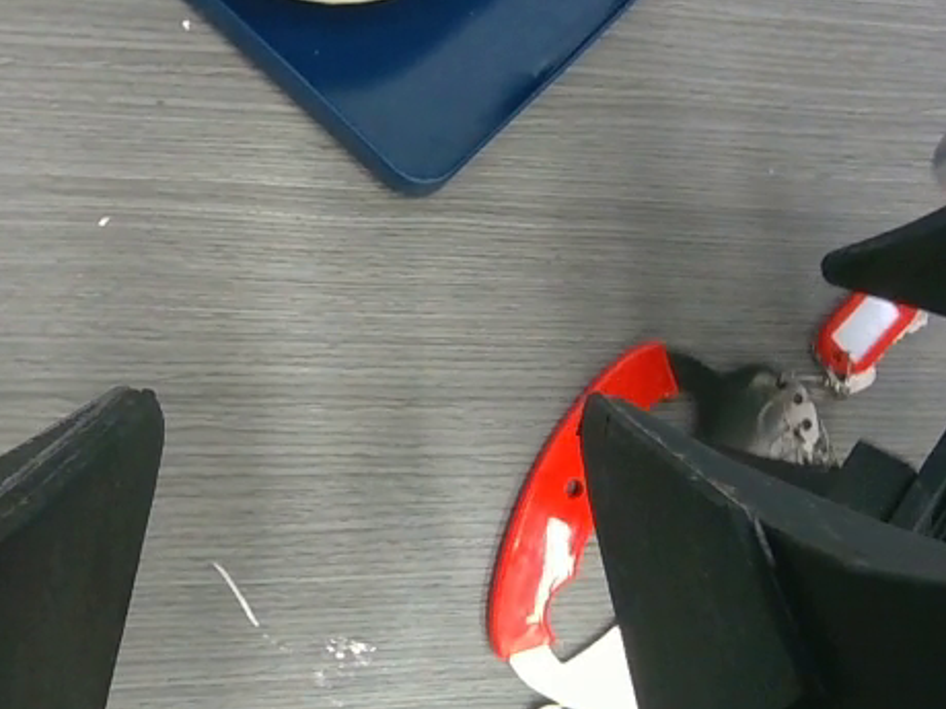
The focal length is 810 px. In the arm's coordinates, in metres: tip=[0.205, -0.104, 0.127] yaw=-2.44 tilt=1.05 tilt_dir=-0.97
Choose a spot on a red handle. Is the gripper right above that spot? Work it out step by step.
Red handle: at (548, 533)
Spot straight below the gripper: (314, 431)
Offset right in the image ~ 0.077 m
Offset up in the image ~ -0.033 m
Image right, in the arm's axes = (cos(yaw), sin(yaw)) = (cos(-2.44), sin(-2.44)) = (-0.764, -0.645)
Image up, in the arm's axes = (-sin(yaw), cos(yaw)) = (0.645, -0.764)
Move = offset right * image right + offset up * image up = 0.077 * (-0.764, -0.645) + (-0.033) * (0.645, -0.764) = (-0.080, -0.024) m
Goal = tip + move = (0.205, -0.104) + (-0.080, -0.024) = (0.125, -0.128) m
Length of the move = sqrt((-0.080)**2 + (-0.024)**2) = 0.084 m
Lined up (within 0.02 m)? 0.084 >= 0.02, so no
